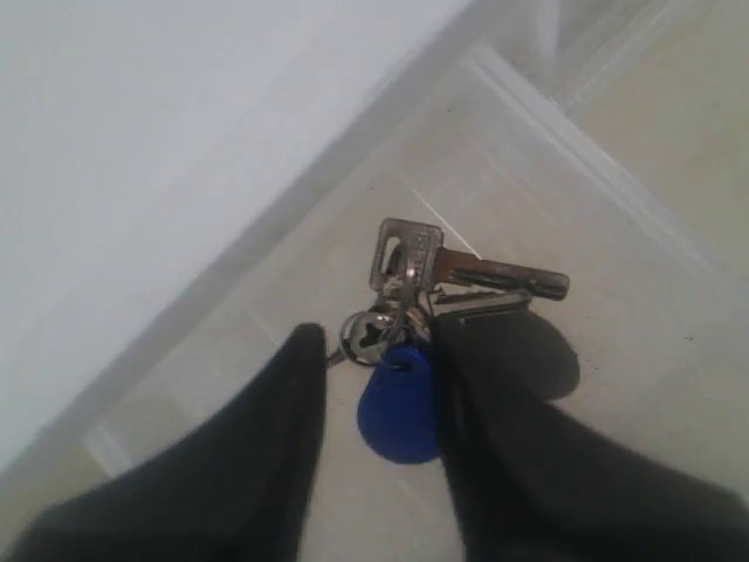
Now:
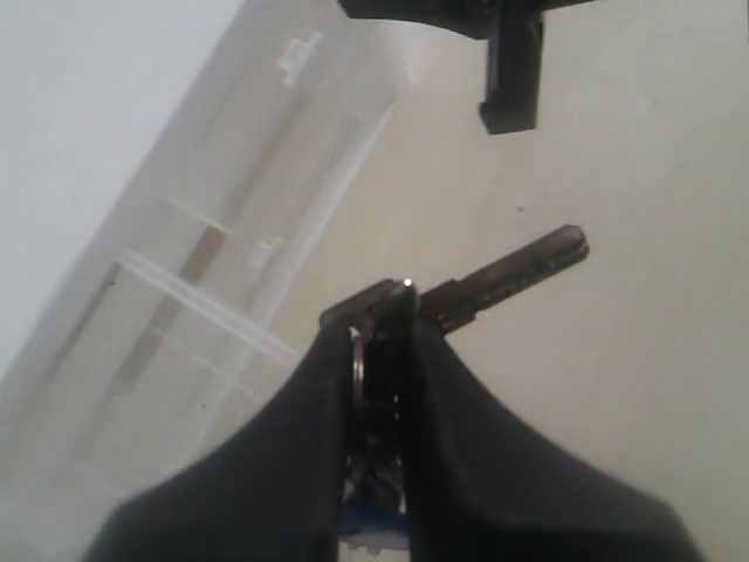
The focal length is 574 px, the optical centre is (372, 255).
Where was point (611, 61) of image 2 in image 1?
out of view
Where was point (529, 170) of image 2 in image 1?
out of view
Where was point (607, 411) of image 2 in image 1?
out of view
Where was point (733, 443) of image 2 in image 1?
out of view
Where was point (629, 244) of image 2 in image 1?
out of view
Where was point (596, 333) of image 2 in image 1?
out of view
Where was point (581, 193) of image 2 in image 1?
out of view
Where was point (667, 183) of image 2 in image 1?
out of view
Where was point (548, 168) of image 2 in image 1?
out of view
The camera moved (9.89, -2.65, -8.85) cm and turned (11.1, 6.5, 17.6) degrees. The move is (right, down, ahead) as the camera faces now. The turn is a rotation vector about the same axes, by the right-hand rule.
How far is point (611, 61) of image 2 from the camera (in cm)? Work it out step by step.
Match in image 1: out of view, so can't triangulate
Depth by eye ≈ 43.8 cm
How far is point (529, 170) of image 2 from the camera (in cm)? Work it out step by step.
Match in image 1: out of view, so can't triangulate
Depth by eye ≈ 43.0 cm
